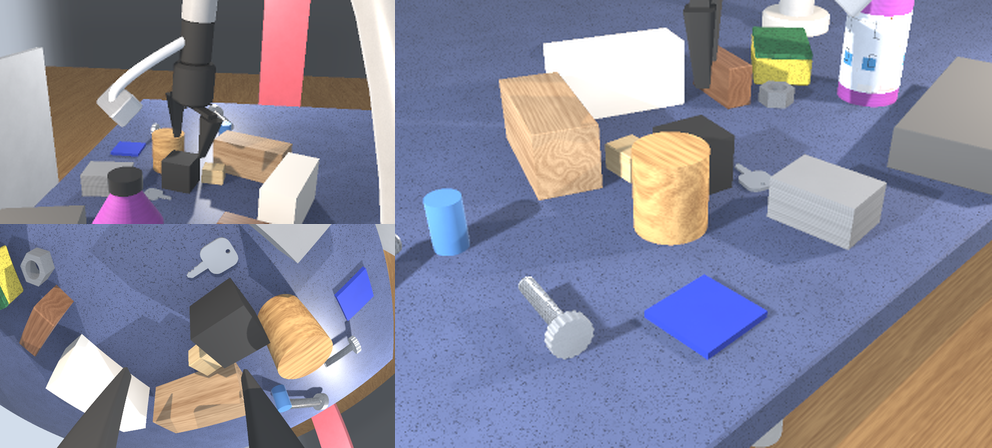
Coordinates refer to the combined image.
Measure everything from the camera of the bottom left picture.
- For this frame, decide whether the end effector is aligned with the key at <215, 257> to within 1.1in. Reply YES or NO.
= NO.
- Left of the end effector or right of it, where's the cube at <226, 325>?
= right
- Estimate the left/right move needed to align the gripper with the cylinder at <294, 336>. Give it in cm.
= right by 8.5
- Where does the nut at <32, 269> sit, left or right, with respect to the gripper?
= left
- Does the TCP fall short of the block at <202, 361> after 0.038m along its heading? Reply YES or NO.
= YES.
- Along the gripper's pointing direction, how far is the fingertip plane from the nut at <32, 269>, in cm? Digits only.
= 6.8
